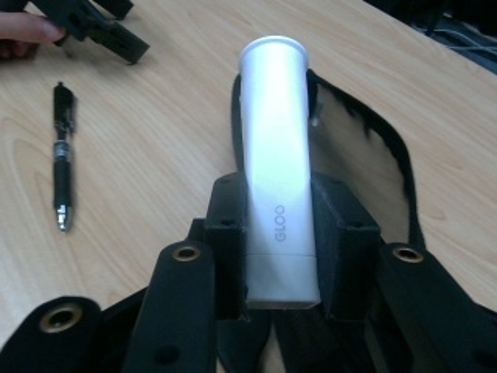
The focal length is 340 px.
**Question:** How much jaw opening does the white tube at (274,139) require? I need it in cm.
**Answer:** 2.1 centimetres

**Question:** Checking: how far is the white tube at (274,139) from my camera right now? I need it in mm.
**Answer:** 114 millimetres

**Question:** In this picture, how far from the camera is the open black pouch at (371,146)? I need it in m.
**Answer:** 0.211 metres

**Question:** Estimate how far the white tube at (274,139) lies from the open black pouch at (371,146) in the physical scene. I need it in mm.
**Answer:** 120 millimetres

